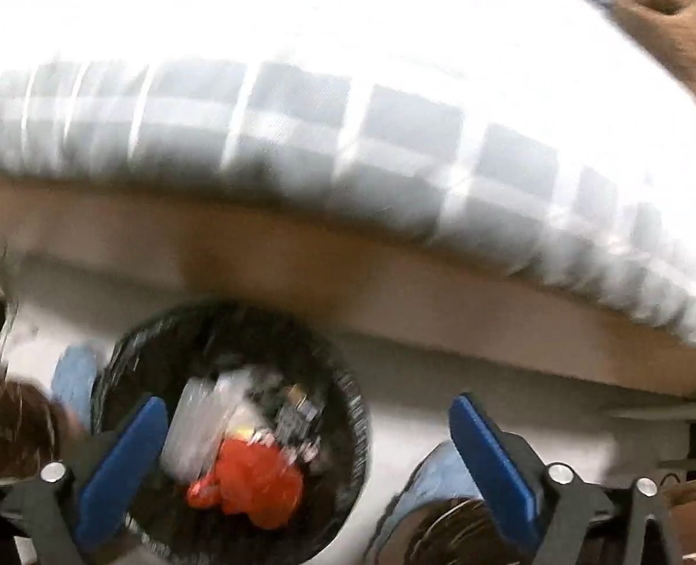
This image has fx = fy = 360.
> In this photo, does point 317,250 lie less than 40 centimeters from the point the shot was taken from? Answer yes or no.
Yes
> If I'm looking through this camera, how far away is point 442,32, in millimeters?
141 millimeters
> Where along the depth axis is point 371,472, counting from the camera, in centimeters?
53.1 centimeters
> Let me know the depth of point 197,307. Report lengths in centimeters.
34.4 centimeters
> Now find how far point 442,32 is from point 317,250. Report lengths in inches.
6.0 inches
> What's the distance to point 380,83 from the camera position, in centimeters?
13.2 centimeters
